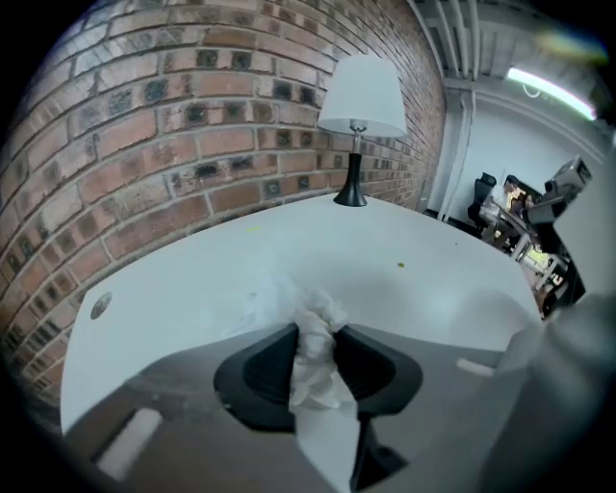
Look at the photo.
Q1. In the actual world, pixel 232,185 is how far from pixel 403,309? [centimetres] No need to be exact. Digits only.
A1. 37

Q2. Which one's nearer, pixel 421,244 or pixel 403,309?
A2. pixel 403,309

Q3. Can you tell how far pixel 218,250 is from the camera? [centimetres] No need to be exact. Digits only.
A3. 21

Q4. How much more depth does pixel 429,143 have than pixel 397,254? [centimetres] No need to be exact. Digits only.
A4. 91

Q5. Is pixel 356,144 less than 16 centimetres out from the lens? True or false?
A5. false

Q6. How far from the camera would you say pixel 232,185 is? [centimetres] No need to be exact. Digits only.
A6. 28

